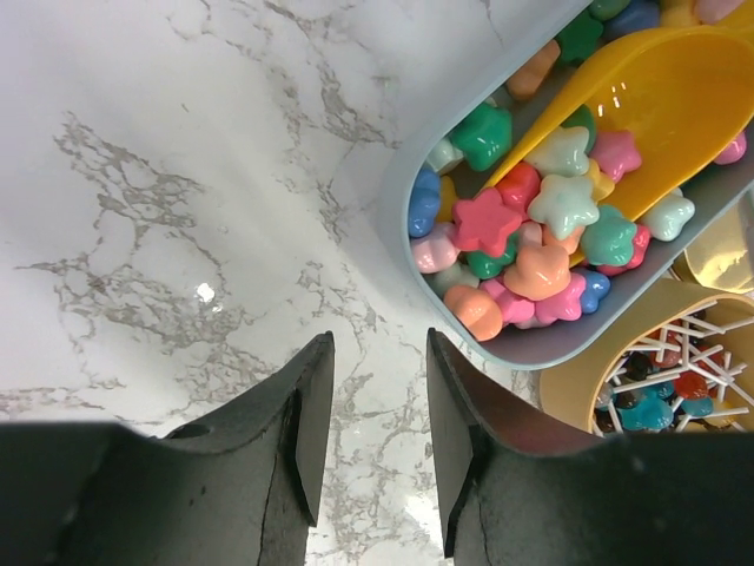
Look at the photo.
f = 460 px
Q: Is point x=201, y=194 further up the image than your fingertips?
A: Yes.
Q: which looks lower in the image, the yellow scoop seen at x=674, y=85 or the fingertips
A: The fingertips are lower in the image.
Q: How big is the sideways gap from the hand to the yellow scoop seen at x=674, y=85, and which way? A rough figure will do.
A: Close to 0.11 m right.
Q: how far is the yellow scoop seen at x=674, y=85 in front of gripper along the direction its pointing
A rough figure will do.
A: That'd be 0.09 m.
